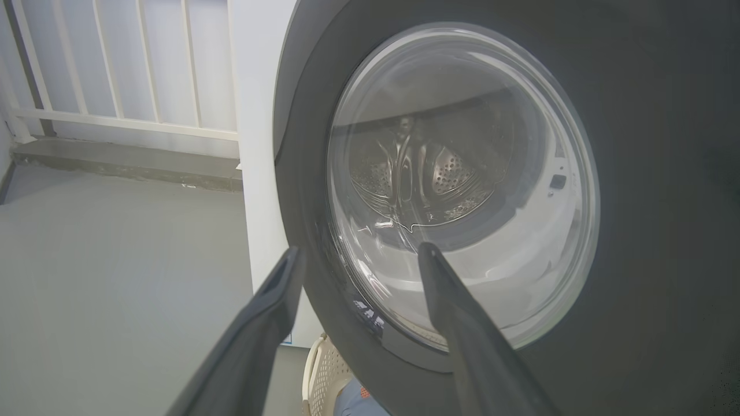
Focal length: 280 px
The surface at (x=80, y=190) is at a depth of 1031 mm.
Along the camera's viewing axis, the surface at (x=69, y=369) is 501 mm out.
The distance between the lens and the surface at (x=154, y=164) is 1139 mm.
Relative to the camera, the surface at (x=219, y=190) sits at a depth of 1150 mm.
